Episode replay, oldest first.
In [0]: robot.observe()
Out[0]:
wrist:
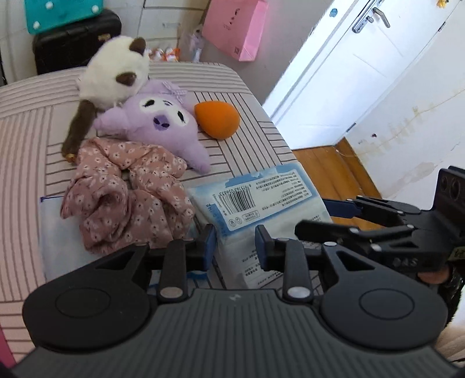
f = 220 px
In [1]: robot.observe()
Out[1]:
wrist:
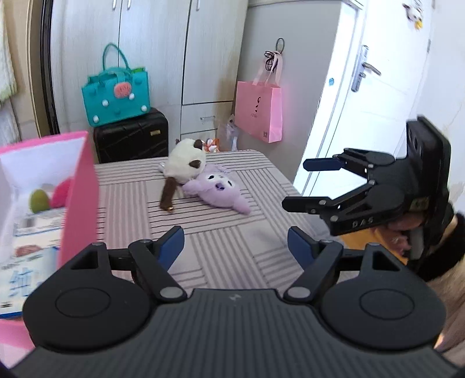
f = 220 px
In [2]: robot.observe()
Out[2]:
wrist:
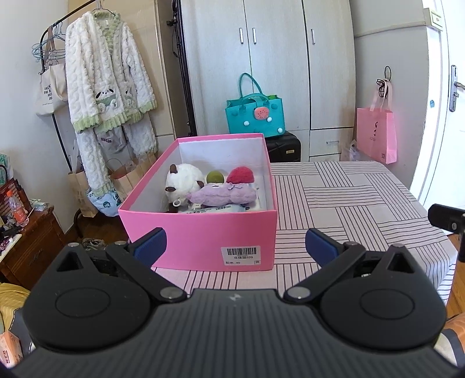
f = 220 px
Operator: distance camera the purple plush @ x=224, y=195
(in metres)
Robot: 0.360 m
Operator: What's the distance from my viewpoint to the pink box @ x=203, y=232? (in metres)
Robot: 0.252 m
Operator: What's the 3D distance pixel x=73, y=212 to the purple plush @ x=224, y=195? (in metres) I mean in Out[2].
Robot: 1.472 m
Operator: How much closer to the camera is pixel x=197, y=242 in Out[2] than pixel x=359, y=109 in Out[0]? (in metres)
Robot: 0.937 m
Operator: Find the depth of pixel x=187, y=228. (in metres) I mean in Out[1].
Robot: 0.304 m
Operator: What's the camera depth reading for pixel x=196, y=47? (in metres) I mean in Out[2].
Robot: 1.027 m
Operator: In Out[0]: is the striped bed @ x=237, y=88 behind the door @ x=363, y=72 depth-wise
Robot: nope
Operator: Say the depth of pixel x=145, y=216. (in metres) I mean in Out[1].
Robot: 0.307 m
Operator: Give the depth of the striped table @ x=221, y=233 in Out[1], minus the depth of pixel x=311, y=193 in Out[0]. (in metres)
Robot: 0.095 m
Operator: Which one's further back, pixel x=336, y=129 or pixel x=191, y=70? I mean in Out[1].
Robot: pixel x=191, y=70
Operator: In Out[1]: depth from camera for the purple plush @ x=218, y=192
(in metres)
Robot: 0.333 m
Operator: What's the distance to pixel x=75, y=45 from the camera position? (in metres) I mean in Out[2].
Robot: 0.614 m
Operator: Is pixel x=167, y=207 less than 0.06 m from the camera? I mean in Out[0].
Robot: nope
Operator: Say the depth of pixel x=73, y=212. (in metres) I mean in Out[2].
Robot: 1.253 m
